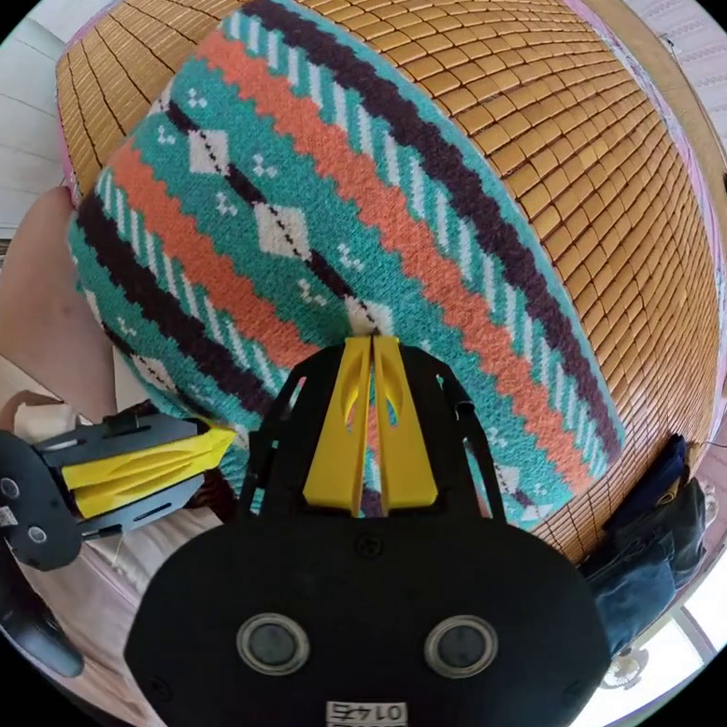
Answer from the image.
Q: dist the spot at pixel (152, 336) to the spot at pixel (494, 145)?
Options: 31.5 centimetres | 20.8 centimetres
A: 31.5 centimetres
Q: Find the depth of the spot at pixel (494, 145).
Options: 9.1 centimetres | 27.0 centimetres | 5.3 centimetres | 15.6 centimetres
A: 15.6 centimetres
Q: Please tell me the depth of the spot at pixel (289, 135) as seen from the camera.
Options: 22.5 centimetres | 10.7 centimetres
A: 10.7 centimetres
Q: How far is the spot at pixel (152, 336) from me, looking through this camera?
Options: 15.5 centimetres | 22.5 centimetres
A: 15.5 centimetres
